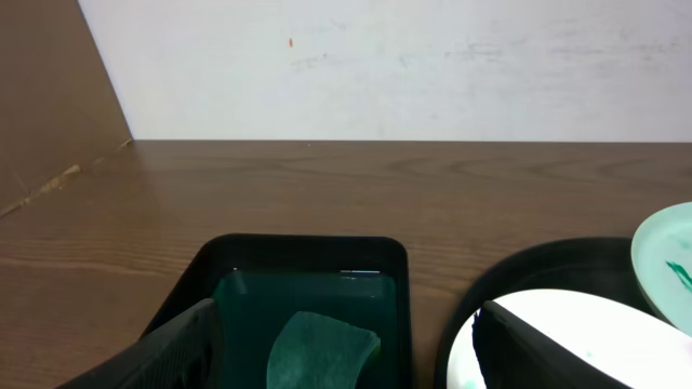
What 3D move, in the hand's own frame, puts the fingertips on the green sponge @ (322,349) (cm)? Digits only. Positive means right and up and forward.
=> (-1.7, -12.5, 9.5)
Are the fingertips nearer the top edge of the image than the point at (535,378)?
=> yep
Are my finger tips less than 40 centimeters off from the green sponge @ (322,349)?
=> yep
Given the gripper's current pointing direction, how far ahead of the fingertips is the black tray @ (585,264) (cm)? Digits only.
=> 19.3
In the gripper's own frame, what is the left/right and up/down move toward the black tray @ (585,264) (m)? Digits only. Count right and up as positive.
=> (0.221, -0.128)
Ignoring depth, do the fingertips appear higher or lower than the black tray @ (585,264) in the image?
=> lower
